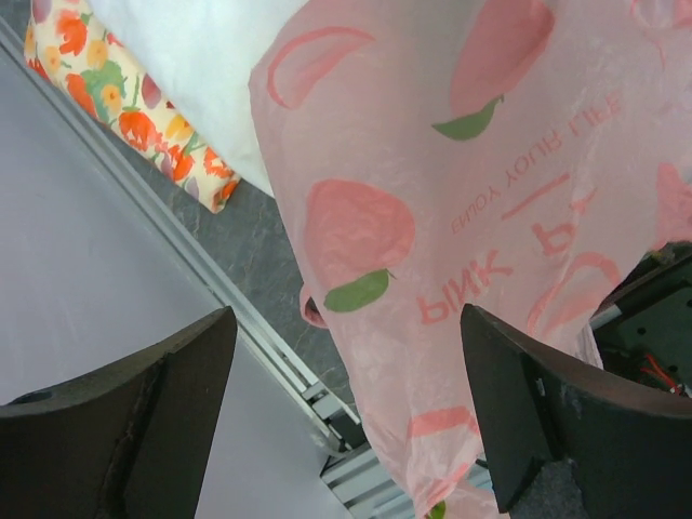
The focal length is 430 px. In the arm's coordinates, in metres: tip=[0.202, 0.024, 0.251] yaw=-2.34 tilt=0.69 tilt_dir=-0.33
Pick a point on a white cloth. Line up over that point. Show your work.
White cloth: pixel (200, 48)
Spot straight below the gripper: (395, 263)
Gap right in the picture ≈ -0.198 m
Gap up in the picture ≈ 0.138 m
Picture right, in the arm's axes = (cos(yaw), sin(yaw)) = (cos(-2.34), sin(-2.34)) = (-0.696, -0.718)
Picture up, in the arm's axes = (-sin(yaw), cos(yaw)) = (0.718, -0.696)
Move = gap right × picture right + gap up × picture up = -0.198 × (-0.696, -0.718) + 0.138 × (0.718, -0.696) = (0.237, 0.046) m
Goal = tip + move = (0.202, 0.024) + (0.237, 0.046) = (0.439, 0.070) m
Length of the move = √(0.237² + 0.046²) = 0.241 m
Lined up before the move (within 0.02 m)? 0.241 ≥ 0.02, so no
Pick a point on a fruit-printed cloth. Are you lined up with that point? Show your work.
Fruit-printed cloth: pixel (70, 49)
Spot straight below the gripper: (395, 263)
Gap right in the picture ≈ -0.355 m
Gap up in the picture ≈ 0.152 m
Picture right, in the arm's axes = (cos(yaw), sin(yaw)) = (cos(-2.34), sin(-2.34)) = (-0.696, -0.718)
Picture up, in the arm's axes = (-sin(yaw), cos(yaw)) = (0.718, -0.696)
Move = gap right × picture right + gap up × picture up = -0.355 × (-0.696, -0.718) + 0.152 × (0.718, -0.696) = (0.356, 0.149) m
Goal = tip + move = (0.202, 0.024) + (0.356, 0.149) = (0.558, 0.173) m
Length of the move = √(0.356² + 0.149²) = 0.386 m
Lined up (within 0.02 m)? 0.386 ≥ 0.02, so no
